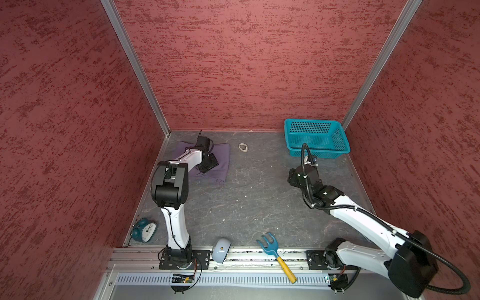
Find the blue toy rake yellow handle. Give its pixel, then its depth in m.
(272, 248), 0.767 m
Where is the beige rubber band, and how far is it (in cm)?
(245, 150), 111.7 cm
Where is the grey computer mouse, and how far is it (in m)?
(220, 249), 0.696 m
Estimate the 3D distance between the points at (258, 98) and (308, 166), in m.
0.567
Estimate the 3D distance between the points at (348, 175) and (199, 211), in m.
0.843
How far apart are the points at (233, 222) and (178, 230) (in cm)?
31.1
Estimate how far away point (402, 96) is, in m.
0.783
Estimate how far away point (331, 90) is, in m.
1.031
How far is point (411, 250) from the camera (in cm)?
40.4
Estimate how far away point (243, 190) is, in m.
0.966
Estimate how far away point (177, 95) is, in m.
1.052
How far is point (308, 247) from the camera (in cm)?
79.5
